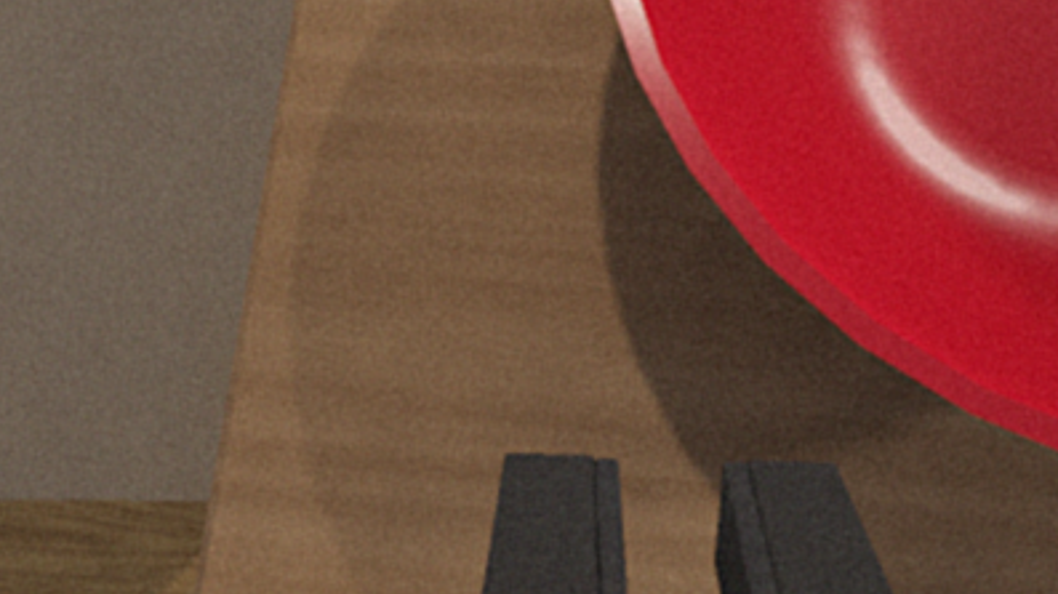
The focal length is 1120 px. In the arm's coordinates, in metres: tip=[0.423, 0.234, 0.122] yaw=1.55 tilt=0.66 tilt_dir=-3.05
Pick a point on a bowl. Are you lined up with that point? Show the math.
Bowl: at (1024, 49)
Going straight down, the gripper lands at: (659, 505)
Error right in the image ≈ 0.054 m
Error up in the image ≈ 0.066 m
Image right, in the arm's axes = (cos(yaw), sin(yaw)) = (cos(1.55), sin(1.55)) = (0.021, 1.000)
Image up, in the arm's axes = (-sin(yaw), cos(yaw)) = (-1.000, 0.021)
Move = error right · image right + error up · image up = 0.054 · (0.021, 1.000) + 0.066 · (-1.000, 0.021) = (-0.065, 0.055) m
Goal = tip + move = (0.423, 0.234) + (-0.065, 0.055) = (0.358, 0.289) m
Distance to move = √((-0.065)² + 0.055²) = 0.085 m
Lined up (within 0.02 m)? 0.085 ≥ 0.02, so no
